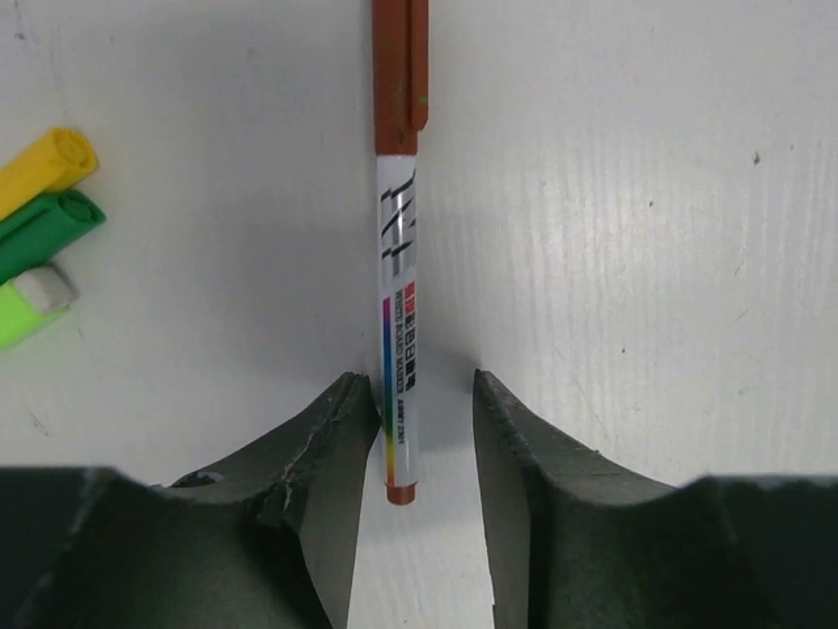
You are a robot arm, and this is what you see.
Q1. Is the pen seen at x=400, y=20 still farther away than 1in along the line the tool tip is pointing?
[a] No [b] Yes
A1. b

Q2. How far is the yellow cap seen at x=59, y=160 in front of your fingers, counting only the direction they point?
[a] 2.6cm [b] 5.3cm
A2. a

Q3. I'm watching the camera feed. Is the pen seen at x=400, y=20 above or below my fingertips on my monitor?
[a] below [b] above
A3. b

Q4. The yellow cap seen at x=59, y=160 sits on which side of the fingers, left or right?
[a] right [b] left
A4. b

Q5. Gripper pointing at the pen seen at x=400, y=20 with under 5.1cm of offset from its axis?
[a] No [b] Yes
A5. a

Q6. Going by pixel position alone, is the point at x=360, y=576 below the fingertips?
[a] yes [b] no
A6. a

